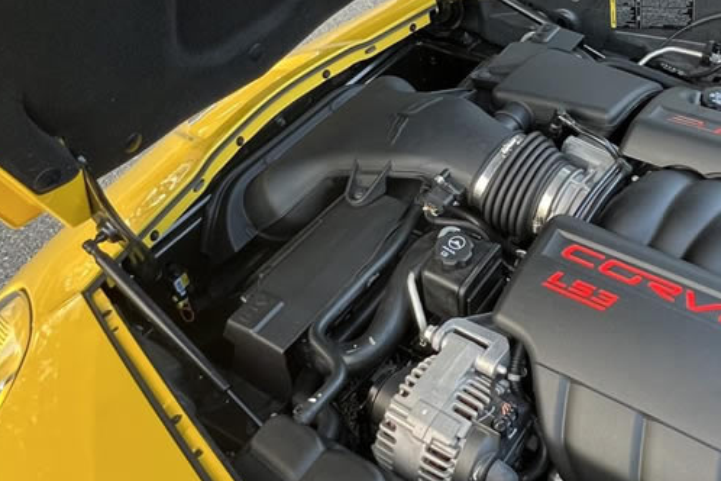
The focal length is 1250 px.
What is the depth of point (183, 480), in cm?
113.3
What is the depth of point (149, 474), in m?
1.141
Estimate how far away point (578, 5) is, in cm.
179.3
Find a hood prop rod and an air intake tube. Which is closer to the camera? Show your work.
Hood prop rod: at (167, 326), depth ≈ 126.9 cm
Air intake tube: at (426, 154), depth ≈ 147.0 cm
Depths: 126.9 < 147.0
Answer: hood prop rod
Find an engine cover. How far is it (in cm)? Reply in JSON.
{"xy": [714, 404], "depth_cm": 113.5}
